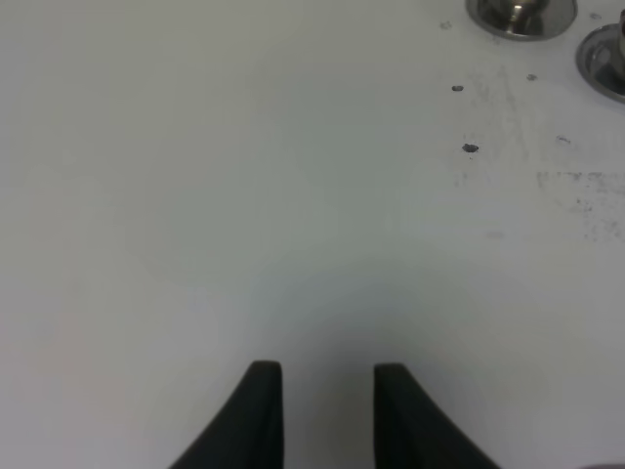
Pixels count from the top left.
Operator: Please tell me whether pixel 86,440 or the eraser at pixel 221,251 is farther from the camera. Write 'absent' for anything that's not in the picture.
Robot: absent
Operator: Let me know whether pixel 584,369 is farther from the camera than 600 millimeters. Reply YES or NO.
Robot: NO
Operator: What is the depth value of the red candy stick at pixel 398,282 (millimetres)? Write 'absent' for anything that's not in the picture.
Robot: absent
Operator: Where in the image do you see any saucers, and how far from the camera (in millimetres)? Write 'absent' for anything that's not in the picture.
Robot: 522,15, 509 millimeters
